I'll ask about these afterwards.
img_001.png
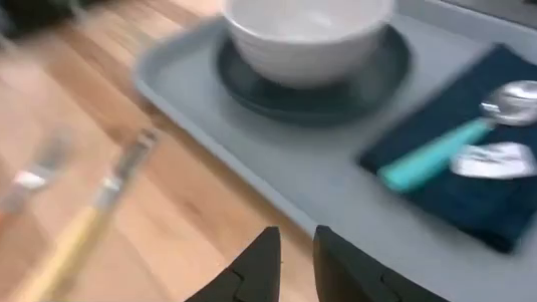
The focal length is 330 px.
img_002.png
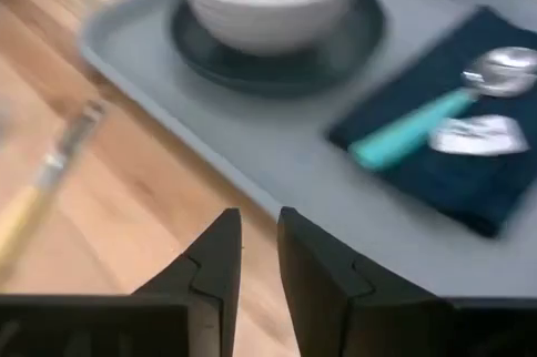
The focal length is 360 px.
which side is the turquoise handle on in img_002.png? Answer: right
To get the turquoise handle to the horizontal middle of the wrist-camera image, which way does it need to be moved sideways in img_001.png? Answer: left
